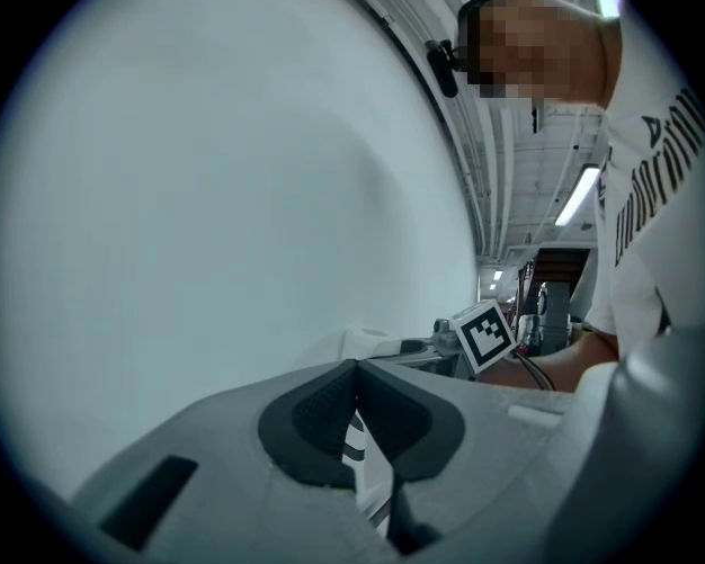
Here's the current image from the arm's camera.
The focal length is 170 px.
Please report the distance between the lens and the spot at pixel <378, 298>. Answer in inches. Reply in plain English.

It's roughly 13.6 inches from the lens.

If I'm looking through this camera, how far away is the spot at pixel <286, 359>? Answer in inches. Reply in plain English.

About 7.8 inches from the camera.

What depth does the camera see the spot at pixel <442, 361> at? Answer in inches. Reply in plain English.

Close to 6.9 inches.

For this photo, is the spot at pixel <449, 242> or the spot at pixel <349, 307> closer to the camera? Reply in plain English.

The closer one is the spot at pixel <349, 307>.

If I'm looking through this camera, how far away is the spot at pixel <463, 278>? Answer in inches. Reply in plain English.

The camera is 55.4 inches from the spot at pixel <463, 278>.

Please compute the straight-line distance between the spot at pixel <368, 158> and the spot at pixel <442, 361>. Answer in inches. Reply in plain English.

I get 15.1 inches.

